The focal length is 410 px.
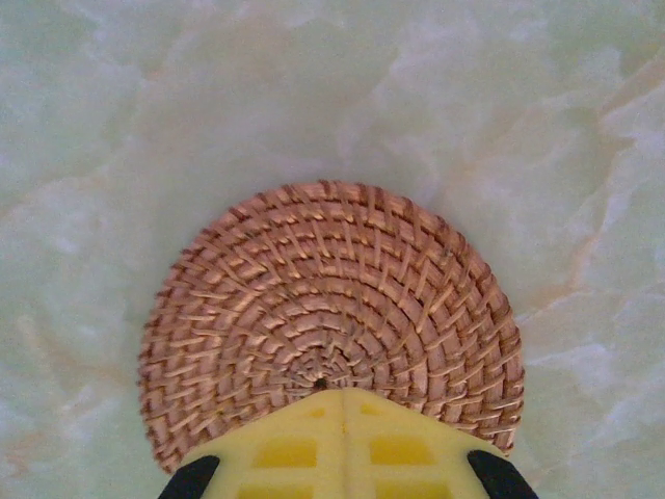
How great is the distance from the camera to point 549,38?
0.109m

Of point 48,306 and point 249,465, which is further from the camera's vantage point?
point 48,306

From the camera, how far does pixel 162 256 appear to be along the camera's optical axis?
0.119m

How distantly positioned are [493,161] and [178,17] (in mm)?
99

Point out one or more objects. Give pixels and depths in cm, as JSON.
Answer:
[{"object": "table", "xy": [94, 94], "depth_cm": 11.9}, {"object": "wicker coaster", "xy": [333, 312], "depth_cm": 11.1}]

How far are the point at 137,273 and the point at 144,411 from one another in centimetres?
4.0

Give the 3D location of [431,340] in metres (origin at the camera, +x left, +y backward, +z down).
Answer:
(-0.026, -0.110, 0.024)

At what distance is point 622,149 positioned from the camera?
10.9cm

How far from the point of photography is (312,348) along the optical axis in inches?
4.40

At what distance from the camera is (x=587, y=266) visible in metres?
0.110

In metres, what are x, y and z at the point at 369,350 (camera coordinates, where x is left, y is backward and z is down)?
(-0.009, -0.110, 0.027)

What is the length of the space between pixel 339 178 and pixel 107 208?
0.228 ft

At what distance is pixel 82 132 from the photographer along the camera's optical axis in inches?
4.70

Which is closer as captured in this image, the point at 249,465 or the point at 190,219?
the point at 249,465

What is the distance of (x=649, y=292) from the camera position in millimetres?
109

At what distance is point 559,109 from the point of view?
110 millimetres

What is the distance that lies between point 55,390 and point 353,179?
0.362ft

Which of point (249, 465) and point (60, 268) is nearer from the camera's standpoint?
point (249, 465)
